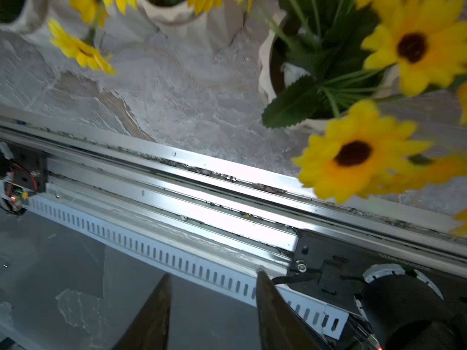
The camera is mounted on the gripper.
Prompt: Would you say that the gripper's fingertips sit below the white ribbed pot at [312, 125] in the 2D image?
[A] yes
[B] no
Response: [A]

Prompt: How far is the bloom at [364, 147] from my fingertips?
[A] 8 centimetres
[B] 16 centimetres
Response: [A]

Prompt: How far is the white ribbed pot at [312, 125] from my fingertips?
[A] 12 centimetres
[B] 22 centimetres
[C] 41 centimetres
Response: [A]

